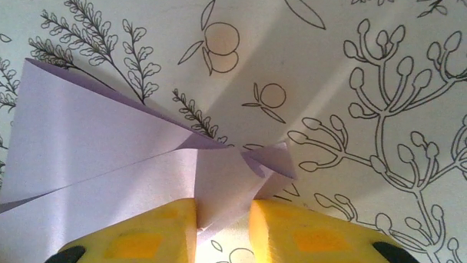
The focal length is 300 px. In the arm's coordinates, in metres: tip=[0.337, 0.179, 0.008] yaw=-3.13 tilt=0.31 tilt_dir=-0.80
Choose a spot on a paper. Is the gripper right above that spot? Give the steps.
Paper: pixel (71, 154)
Going straight down, the gripper lands at: (227, 211)
Error right in the picture ≈ -0.052 m
Error up in the picture ≈ 0.017 m
Picture right, in the arm's axes = (cos(yaw), sin(yaw)) = (cos(-3.13), sin(-3.13)) = (-1.000, -0.012)
Picture up, in the arm's axes = (-sin(yaw), cos(yaw)) = (0.012, -1.000)
Move = error right * picture right + error up * picture up = -0.052 * (-1.000, -0.012) + 0.017 * (0.012, -1.000) = (0.052, -0.016) m
Goal = tip + move = (0.337, 0.179) + (0.052, -0.016) = (0.389, 0.163) m
Length of the move = sqrt(0.052^2 + (-0.016)^2) = 0.054 m
Lined up (within 0.02 m)? 0.054 >= 0.02, so no
